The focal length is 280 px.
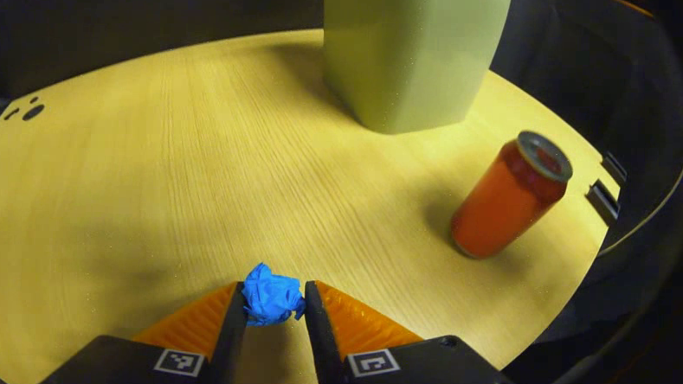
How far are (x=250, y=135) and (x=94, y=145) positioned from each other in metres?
0.204

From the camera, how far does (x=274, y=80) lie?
37.0 cm

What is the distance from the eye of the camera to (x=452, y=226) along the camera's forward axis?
0.751ft

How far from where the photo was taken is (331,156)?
0.918ft

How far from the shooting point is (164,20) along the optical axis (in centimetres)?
33.9

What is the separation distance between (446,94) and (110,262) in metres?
0.391

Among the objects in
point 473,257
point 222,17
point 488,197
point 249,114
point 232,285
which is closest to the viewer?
point 232,285

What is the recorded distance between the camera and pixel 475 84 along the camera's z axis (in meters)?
0.303

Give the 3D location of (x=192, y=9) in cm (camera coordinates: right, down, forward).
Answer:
(-25.5, -38.5, 35.2)

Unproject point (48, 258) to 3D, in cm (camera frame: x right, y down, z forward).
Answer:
(-25.2, 8.3, 13.6)

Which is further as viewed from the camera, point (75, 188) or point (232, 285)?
point (75, 188)

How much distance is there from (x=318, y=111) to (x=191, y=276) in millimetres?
256

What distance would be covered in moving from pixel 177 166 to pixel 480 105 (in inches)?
17.87

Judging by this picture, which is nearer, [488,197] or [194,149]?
[488,197]

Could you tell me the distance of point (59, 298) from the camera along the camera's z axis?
120 mm

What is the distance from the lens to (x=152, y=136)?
10.28 inches

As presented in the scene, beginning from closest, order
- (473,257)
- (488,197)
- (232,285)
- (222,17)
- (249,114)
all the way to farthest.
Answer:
1. (232,285)
2. (488,197)
3. (473,257)
4. (249,114)
5. (222,17)

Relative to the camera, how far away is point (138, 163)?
0.231 m

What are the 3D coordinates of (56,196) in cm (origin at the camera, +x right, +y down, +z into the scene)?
(-29.3, 1.8, 17.6)

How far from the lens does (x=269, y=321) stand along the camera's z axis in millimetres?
117

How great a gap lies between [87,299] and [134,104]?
315mm

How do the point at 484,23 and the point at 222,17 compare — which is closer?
the point at 484,23

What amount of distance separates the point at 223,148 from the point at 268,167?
5.8 cm
